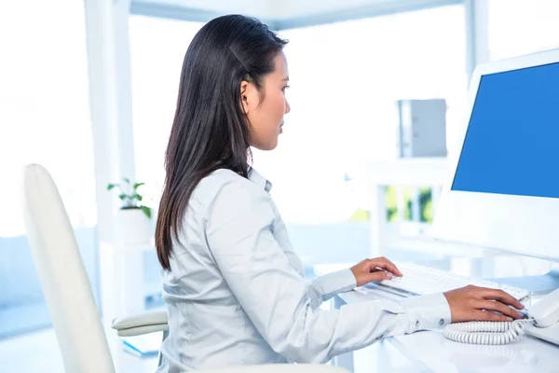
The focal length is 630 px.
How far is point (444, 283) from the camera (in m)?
1.279
